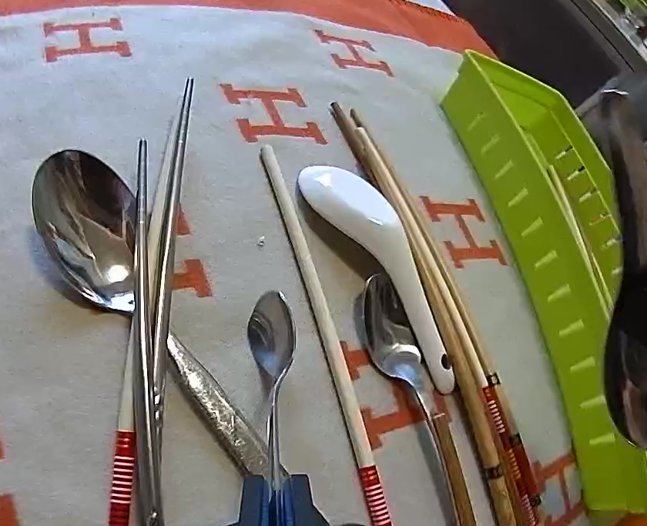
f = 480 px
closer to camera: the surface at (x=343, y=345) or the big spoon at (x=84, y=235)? Should be the big spoon at (x=84, y=235).
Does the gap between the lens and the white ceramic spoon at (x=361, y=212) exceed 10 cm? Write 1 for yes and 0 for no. 1
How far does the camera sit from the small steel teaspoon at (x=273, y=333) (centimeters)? I'd say 16.5 cm.
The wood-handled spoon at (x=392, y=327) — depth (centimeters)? It's roughly 20.1 cm from the lens.
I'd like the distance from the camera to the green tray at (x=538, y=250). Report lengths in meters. 0.259 m from the camera.
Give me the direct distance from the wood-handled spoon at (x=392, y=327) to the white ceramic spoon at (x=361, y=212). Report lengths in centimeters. About 5.2 cm apart.
